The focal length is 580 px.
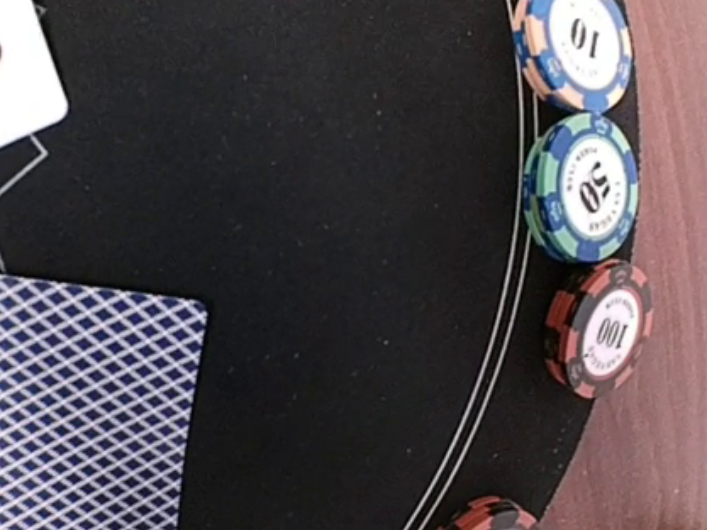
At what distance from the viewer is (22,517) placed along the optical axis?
99 mm

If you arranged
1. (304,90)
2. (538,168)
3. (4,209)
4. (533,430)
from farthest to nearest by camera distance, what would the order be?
(533,430)
(538,168)
(304,90)
(4,209)

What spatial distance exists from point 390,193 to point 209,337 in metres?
0.051

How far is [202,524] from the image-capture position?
118 mm

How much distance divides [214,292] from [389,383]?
0.048m

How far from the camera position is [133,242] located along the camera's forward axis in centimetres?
10.6

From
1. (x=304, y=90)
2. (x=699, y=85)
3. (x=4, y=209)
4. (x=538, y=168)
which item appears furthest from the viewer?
(x=699, y=85)

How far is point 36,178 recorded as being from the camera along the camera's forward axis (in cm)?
9.6

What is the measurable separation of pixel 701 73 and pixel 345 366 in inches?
6.88

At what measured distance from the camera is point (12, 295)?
3.74 inches

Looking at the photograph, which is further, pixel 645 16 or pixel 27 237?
pixel 645 16

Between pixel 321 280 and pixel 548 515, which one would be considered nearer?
pixel 321 280

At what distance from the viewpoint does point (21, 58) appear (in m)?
0.090

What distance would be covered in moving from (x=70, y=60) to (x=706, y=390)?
0.251m

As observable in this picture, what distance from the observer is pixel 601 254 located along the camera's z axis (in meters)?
0.148

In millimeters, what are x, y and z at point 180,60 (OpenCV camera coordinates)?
(-33, -41, 105)

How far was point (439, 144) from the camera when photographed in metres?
0.133

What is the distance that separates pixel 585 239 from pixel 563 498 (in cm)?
9.1

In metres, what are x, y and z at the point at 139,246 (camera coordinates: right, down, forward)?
(-0.041, -0.004, 0.106)

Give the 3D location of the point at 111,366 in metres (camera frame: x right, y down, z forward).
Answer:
(-0.048, 0.020, 0.106)

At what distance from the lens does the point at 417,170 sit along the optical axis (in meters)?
0.131

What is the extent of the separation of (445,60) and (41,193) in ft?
0.309

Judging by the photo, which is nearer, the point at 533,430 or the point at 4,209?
the point at 4,209
